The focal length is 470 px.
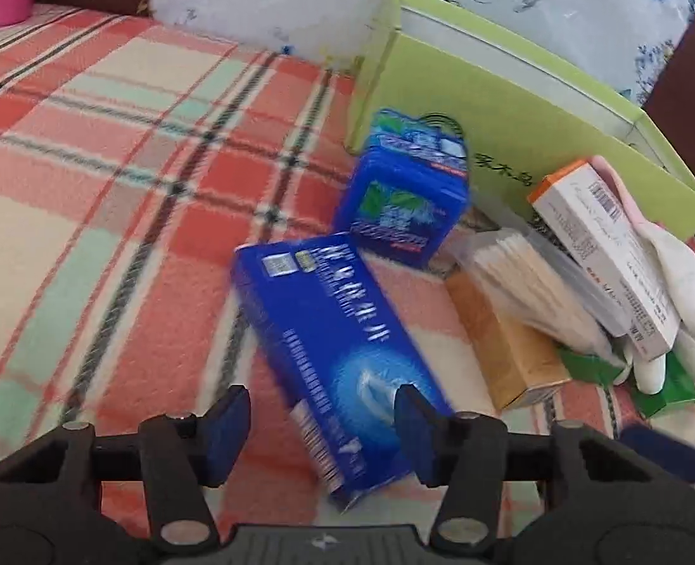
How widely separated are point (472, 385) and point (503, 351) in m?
0.02

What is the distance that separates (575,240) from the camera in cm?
22.3

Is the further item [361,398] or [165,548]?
[361,398]

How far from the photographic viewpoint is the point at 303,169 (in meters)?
0.26

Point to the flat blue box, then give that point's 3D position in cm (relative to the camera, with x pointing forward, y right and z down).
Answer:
(339,352), at (16.7, -0.3, 2.5)

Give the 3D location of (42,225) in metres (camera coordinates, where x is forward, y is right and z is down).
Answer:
(0.179, -0.137, -0.026)

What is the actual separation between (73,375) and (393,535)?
13.5 cm

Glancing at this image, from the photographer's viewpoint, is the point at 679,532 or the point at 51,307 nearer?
the point at 679,532

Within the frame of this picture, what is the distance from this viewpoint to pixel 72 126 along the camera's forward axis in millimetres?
224

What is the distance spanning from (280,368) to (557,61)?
369 mm

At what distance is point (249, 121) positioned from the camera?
278mm

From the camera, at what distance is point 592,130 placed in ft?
0.83

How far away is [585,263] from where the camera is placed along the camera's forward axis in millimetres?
223

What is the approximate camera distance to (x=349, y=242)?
20.5 cm

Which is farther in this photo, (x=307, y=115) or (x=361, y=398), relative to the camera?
(x=307, y=115)

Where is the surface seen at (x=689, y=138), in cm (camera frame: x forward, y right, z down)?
(39.8, 37.7, -15.6)

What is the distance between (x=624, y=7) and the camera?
318mm

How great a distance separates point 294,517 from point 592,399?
0.17m
